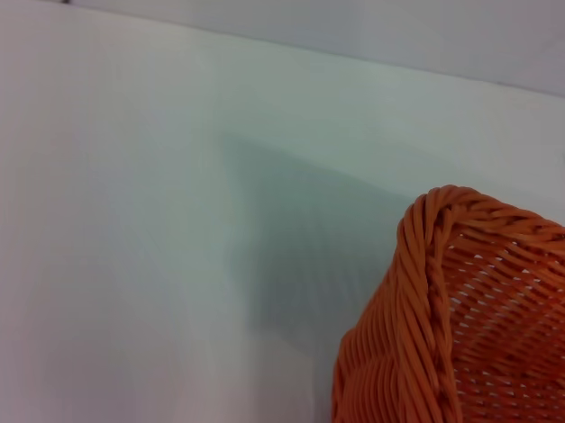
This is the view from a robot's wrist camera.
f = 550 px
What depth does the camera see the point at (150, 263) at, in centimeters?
27.3
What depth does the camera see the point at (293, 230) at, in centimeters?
32.8
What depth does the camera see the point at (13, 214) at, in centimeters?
25.2
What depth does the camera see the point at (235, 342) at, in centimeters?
27.4
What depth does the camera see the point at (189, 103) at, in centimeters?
33.4
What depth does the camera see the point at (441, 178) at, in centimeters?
42.8
